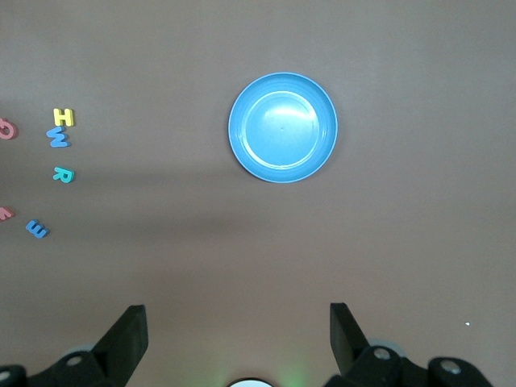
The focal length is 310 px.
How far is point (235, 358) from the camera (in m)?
0.69
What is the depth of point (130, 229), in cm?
63.0
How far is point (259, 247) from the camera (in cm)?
63.7
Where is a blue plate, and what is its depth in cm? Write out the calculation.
Position in the image: (282, 125)
Opposite edges: (282, 72), (282, 182)
Size in the image = 182 - 72 = 110 px
Actual size ≈ 19.7 cm
Depth = focal length × actual size / size in the image = 310 × 19.7 / 110 = 55.5 cm
